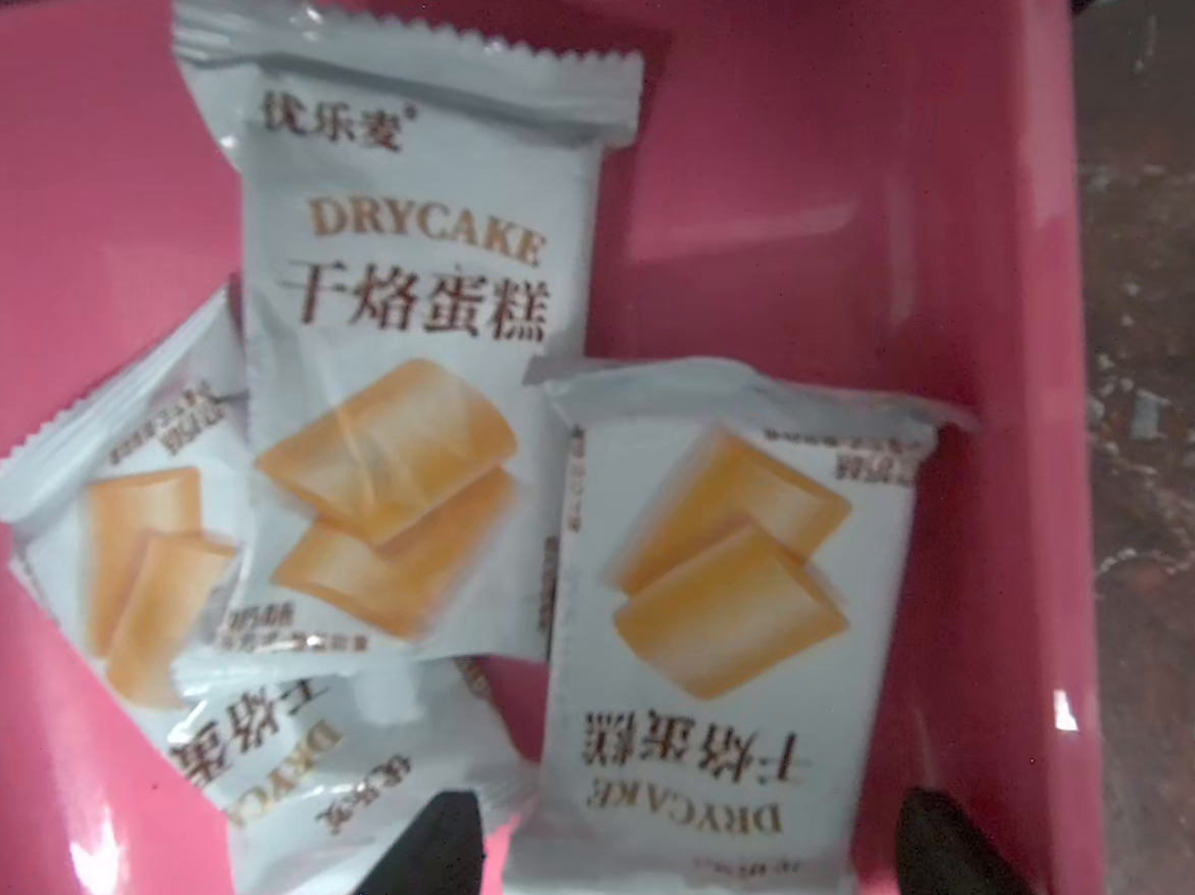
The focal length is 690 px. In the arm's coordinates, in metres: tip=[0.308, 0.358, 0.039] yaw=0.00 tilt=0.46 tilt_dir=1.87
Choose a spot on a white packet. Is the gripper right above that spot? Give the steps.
White packet: at (719, 639)
Spot straight below the gripper: (689, 826)
Error right in the image ≈ 0.004 m
Error up in the image ≈ 0.027 m
Image right, in the arm's axes = (cos(yaw), sin(yaw)) = (cos(0.00), sin(0.00)) = (1.000, 0.000)
Image up, in the arm's axes = (-sin(yaw), cos(yaw)) = (0.000, 1.000)
Move = error right × image right + error up × image up = 0.004 × (1.000, 0.000) + 0.027 × (0.000, 1.000) = (0.004, 0.027) m
Target = tip + move = (0.308, 0.358) + (0.004, 0.027) = (0.312, 0.385) m
Length of the move = √(0.004² + 0.027²) = 0.027 m
Lined up (within 0.02 m)? 0.027 ≥ 0.02, so no
